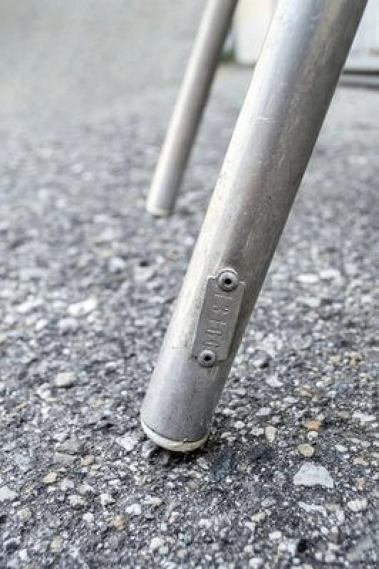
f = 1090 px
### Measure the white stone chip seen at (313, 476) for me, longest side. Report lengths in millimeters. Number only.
14

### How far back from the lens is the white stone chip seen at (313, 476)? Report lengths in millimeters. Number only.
399

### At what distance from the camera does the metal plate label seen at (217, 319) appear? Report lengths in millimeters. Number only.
388

